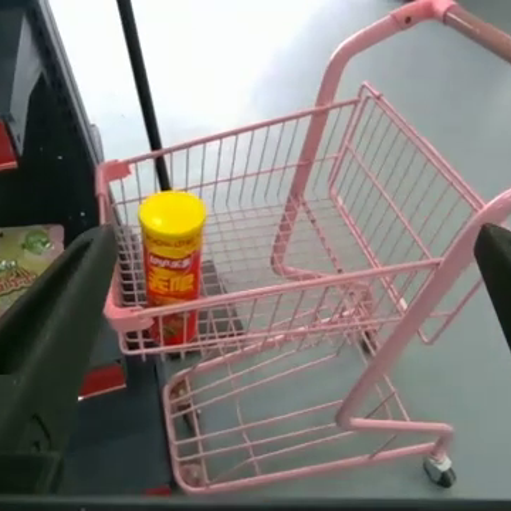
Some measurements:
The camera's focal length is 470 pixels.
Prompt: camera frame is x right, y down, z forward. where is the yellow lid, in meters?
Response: (-0.090, -0.050, 0.487)

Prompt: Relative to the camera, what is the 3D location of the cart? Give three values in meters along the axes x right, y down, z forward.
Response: (0.043, 0.352, 1.195)

